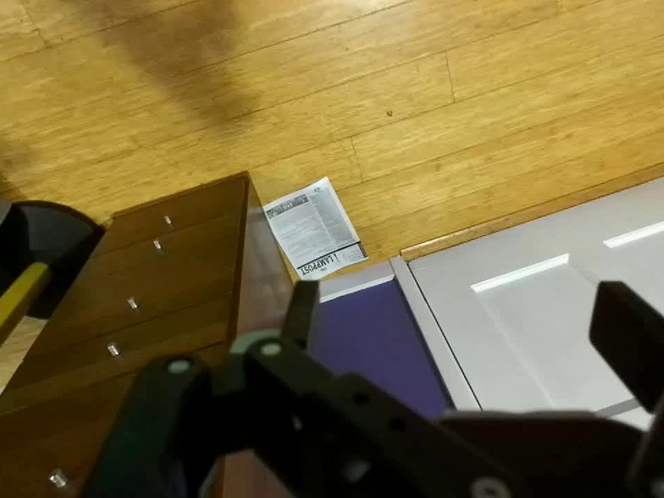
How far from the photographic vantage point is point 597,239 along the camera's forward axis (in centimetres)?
136.3

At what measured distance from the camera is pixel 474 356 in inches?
44.17

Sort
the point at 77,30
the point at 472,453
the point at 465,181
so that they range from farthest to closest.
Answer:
the point at 465,181
the point at 77,30
the point at 472,453

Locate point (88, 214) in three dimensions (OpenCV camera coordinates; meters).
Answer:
(-0.638, -0.090, 1.375)

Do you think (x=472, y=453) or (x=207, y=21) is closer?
(x=472, y=453)

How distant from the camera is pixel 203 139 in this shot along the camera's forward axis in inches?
51.97

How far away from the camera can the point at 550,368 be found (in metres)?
1.033

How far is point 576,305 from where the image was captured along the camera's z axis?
46.03 inches

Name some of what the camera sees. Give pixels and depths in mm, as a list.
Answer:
- paper (315,229): 1466 mm

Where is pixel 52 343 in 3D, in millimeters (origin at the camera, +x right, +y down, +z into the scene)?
(-456, 155, 857)

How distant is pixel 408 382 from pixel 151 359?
58.2cm

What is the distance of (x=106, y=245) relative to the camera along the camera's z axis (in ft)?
3.895

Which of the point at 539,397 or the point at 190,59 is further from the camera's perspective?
the point at 190,59

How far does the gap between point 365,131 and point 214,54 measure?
0.420 meters

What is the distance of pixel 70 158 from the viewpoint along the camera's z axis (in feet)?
4.274

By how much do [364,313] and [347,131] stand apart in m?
0.493

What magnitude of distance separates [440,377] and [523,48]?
2.898 ft

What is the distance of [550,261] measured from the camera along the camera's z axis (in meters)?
1.339
